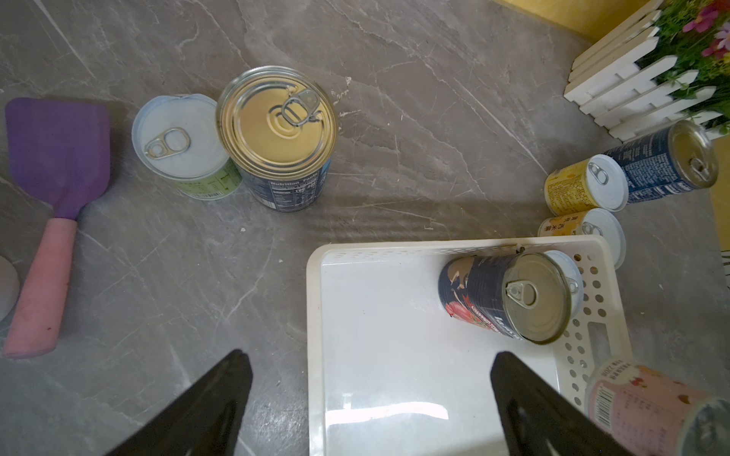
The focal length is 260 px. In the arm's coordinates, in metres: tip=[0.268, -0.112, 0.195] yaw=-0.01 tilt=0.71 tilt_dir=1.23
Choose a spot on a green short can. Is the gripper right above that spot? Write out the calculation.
Green short can: pixel (178, 145)
Spot straight below the gripper: (320, 307)
Error right in the picture ≈ -0.127 m
Error up in the picture ≈ 0.132 m
Picture right, in the arm's axes = (cos(yaw), sin(yaw)) = (cos(-0.01), sin(-0.01)) = (1.000, -0.010)
Picture up, in the arm's axes = (-sin(yaw), cos(yaw)) = (0.010, 1.000)
Move = error right * picture right + error up * picture up = -0.127 * (1.000, -0.010) + 0.132 * (0.010, 1.000) = (-0.126, 0.133) m
Goal = tip + move = (0.268, -0.112) + (-0.126, 0.133) = (0.142, 0.021) m
Length of the move = sqrt((-0.126)^2 + 0.133^2) = 0.183 m
Lined up (within 0.02 m)? 0.183 >= 0.02, so no
